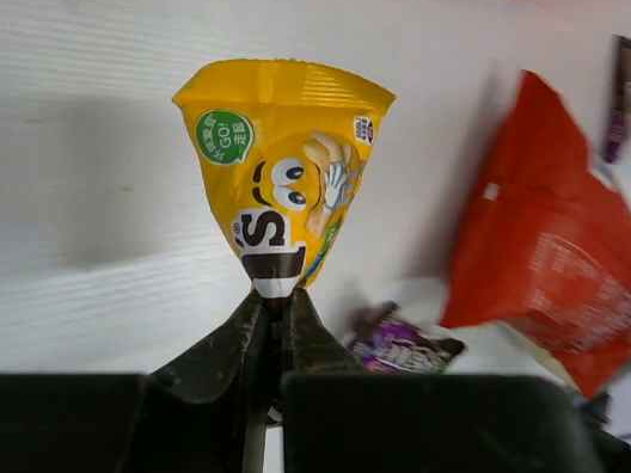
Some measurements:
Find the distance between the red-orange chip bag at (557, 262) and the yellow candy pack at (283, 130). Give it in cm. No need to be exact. 26 cm
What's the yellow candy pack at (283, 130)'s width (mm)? 47 mm
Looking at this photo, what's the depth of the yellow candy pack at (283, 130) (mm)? 125 mm
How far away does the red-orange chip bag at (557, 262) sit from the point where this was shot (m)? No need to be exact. 0.31 m
